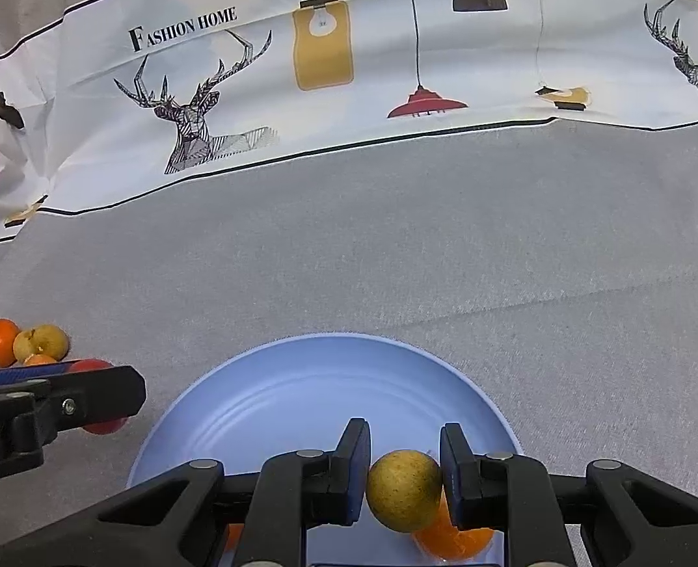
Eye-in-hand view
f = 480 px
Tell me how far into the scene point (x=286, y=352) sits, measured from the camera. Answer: I'd estimate 26.9cm.
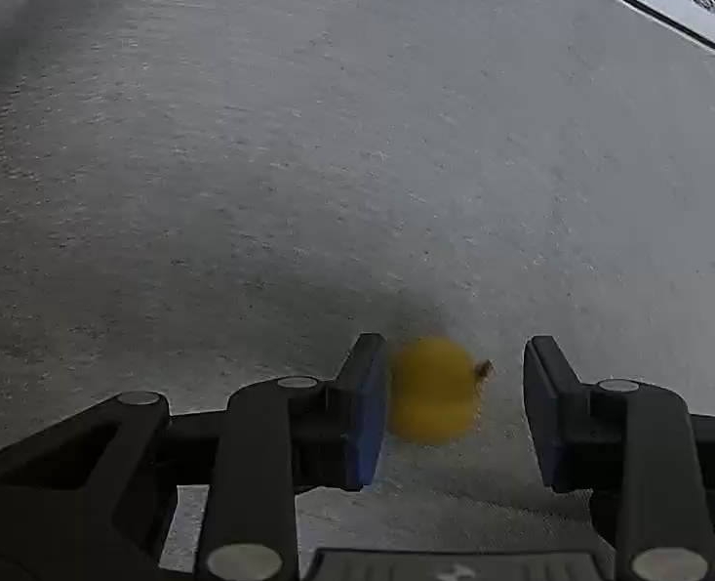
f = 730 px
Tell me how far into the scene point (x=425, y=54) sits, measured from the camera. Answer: I'd estimate 22.1cm.
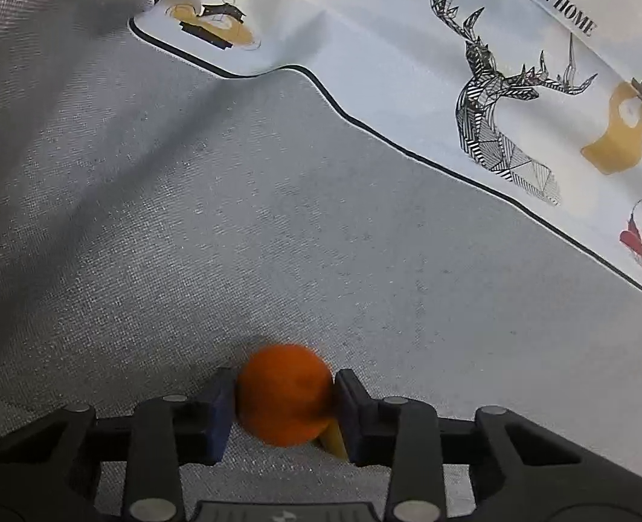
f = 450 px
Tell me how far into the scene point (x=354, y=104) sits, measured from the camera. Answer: I'd estimate 27.5cm.
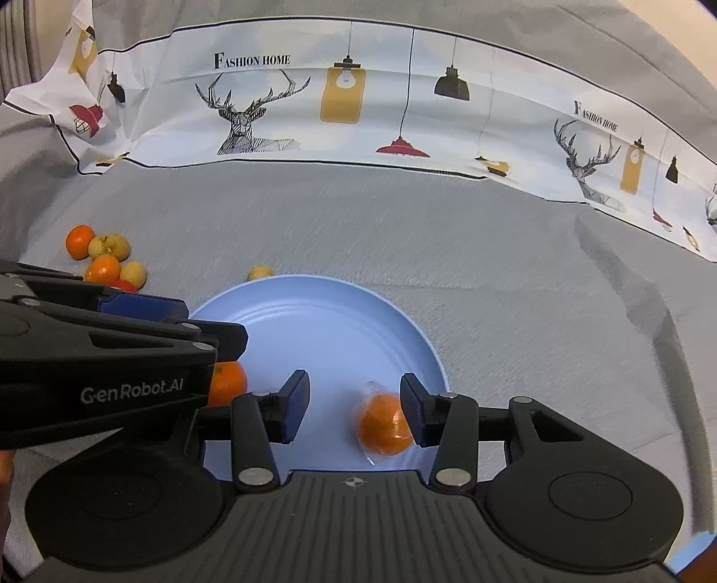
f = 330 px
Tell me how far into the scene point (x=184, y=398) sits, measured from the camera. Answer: I'd estimate 8.9cm.
